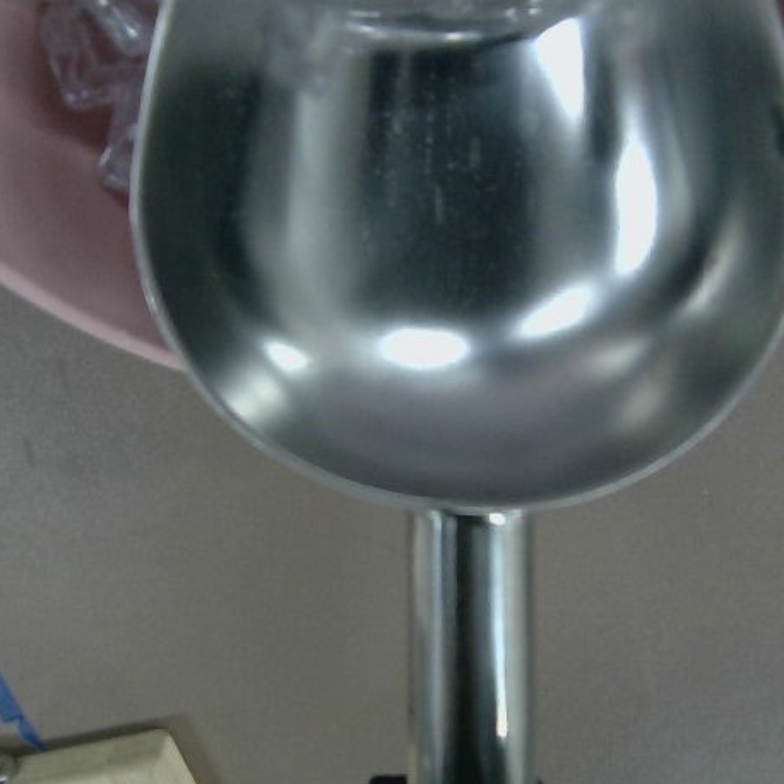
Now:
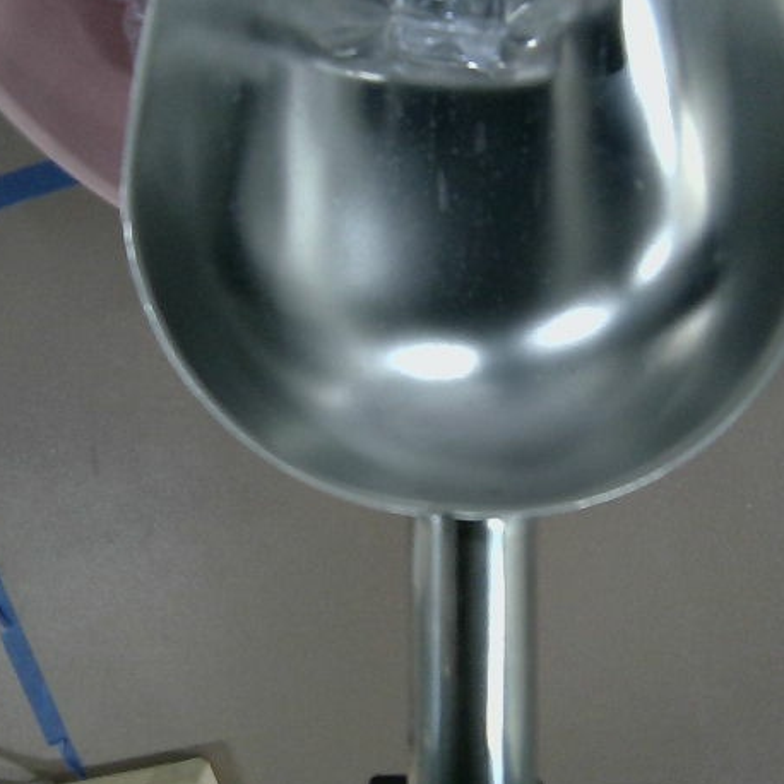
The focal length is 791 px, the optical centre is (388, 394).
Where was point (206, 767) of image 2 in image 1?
[167, 740]
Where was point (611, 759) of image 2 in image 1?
[562, 718]
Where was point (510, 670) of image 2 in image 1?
on the gripper
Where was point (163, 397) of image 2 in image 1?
[101, 390]
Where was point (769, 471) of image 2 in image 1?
[728, 459]
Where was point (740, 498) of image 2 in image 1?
[698, 485]
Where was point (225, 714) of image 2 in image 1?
[183, 690]
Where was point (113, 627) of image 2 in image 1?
[63, 613]
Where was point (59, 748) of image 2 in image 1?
[14, 725]
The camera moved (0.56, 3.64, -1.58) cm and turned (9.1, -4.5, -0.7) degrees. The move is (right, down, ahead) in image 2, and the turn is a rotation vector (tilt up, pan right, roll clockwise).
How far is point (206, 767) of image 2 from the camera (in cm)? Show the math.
Match in image 1: (167, 740)
Lens distortion: small
Without the rotation = (167, 740) rotated by (-9.1, 4.5, 0.7) degrees = (211, 891)
Shift in y = 891 - 767 = 124 px
Pixels from centre = 891 - 394 = 497 px
Depth = (focal length * move down - pixels from centre * move ahead) / shift = (791 * 3.64 - 497 * (-1.58)) / 124 = (2879.24 - (-785.26)) / 124 = 3664.5 / 124 = 29.6 cm
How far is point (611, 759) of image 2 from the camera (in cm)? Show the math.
Match in image 1: (562, 718)
Lens distortion: small
Without the rotation = (562, 718) rotated by (-9.1, 4.5, 0.7) degrees = (641, 889)
Shift in y = 889 - 759 = 130 px
Pixels from centre = 889 - 394 = 495 px
Depth = (focal length * move down - pixels from centre * move ahead) / shift = (791 * 3.64 - 495 * (-1.58)) / 130 = (2879.24 - (-782.1)) / 130 = 3661.34 / 130 = 28.2 cm
